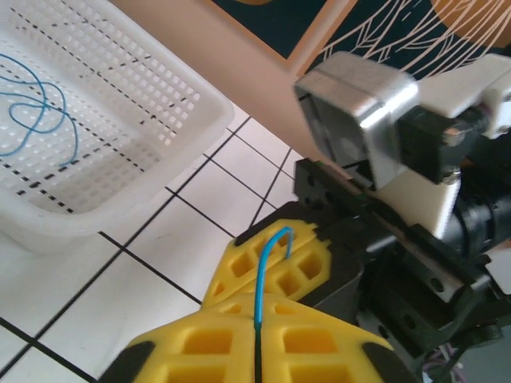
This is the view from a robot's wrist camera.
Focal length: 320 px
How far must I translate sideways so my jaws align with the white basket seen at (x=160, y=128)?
left: 12.1 centimetres
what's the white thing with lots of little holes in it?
a plastic basket
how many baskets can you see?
just one
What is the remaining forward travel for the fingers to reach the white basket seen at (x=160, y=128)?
32.2 centimetres
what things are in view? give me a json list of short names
["white plastic basket", "blue cord", "yellow gripper fingers", "black and silver robot arm", "white tiled surface", "patterned panel"]
